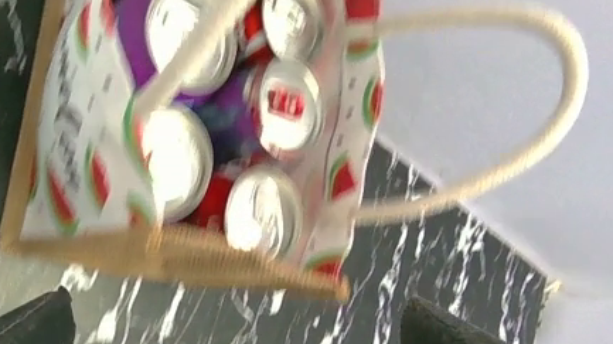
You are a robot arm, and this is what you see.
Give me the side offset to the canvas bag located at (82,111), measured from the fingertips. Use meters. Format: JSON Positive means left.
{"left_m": 0.070}
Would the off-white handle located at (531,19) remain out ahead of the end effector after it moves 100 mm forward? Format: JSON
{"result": true}
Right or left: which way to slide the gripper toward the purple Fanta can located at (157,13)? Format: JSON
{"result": "left"}
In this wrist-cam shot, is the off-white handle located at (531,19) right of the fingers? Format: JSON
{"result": true}
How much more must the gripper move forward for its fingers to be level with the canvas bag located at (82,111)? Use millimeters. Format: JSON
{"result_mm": 120}
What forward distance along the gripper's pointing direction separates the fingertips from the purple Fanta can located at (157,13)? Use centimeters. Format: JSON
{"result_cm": 16.9}
